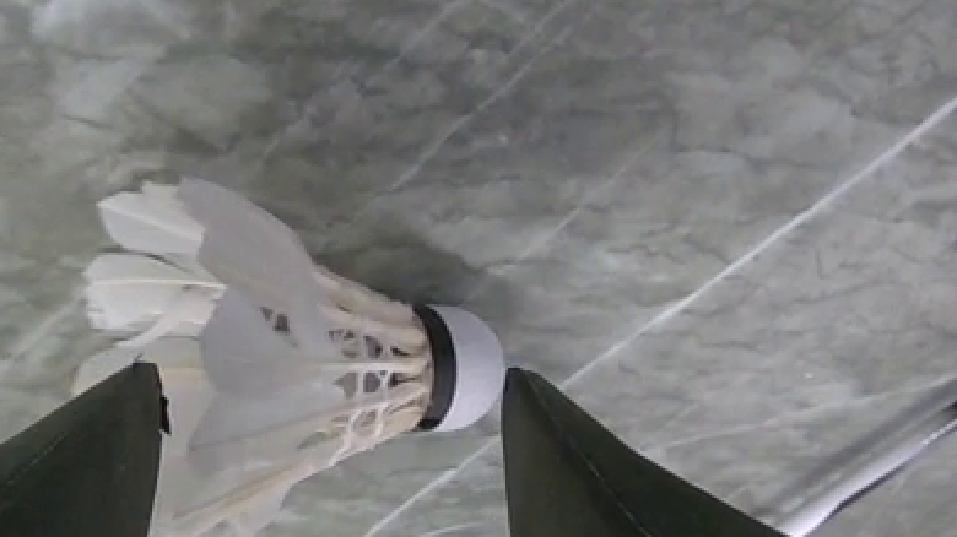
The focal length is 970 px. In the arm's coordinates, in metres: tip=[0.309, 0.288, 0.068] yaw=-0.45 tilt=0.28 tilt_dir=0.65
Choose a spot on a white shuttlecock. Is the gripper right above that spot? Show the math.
White shuttlecock: at (295, 366)
Where the gripper would land: (317, 331)
Offset right in the image ≈ -0.005 m
Offset up in the image ≈ -0.002 m
Image right, in the arm's axes = (cos(yaw), sin(yaw)) = (cos(-0.45), sin(-0.45)) = (0.900, -0.435)
Image up, in the arm's axes = (-sin(yaw), cos(yaw)) = (0.435, 0.900)
Move = offset right · image right + offset up · image up = -0.005 · (0.900, -0.435) + (-0.002) · (0.435, 0.900) = (-0.005, 0.000) m
Target = tip + move = (0.309, 0.288) + (-0.005, 0.000) = (0.304, 0.288) m
Distance to move = √((-0.005)² + 0.000²) = 0.005 m
Lined up (within 0.02 m)? 0.005 < 0.02, so yes
